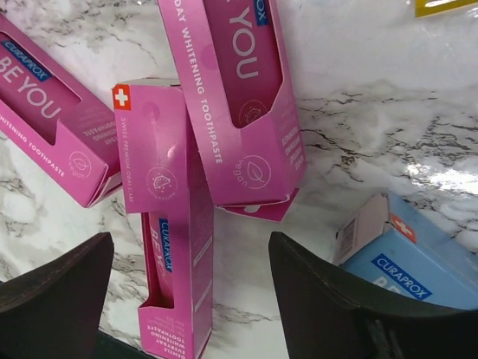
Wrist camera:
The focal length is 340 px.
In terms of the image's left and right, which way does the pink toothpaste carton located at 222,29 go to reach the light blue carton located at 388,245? right
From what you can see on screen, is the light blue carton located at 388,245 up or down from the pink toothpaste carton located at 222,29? down
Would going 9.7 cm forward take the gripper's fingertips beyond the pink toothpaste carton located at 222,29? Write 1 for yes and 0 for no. 1
